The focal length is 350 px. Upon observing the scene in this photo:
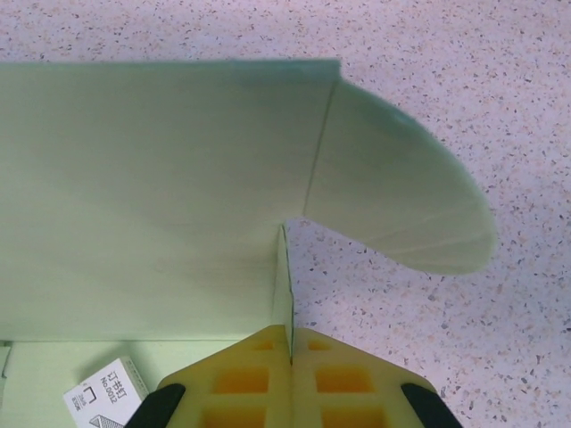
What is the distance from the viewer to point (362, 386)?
7.1cm

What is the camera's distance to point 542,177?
24.0 centimetres

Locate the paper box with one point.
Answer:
[161,178]

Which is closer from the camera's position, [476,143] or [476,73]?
[476,143]

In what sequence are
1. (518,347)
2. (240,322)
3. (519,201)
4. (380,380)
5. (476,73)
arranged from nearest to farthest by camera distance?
1. (380,380)
2. (240,322)
3. (518,347)
4. (519,201)
5. (476,73)

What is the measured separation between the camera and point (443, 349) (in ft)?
0.659

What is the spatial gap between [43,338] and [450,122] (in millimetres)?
294

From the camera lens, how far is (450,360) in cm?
19.9

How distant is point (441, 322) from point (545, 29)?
26.3 cm

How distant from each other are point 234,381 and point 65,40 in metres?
0.314

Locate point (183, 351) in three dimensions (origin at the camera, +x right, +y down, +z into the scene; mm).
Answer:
(-57, 74, 193)

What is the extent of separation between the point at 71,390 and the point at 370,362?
0.561ft

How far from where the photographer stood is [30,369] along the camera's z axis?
188mm

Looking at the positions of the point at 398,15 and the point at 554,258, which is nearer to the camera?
the point at 554,258

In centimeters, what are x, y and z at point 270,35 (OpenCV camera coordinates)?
(-1.3, -14.7, 27.9)

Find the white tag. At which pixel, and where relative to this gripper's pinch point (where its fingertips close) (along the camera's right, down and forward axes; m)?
(103,393), offset (-0.094, 0.054, 0.081)

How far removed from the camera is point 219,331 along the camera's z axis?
18.9 centimetres

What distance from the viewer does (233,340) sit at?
196mm

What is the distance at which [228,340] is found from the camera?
195mm
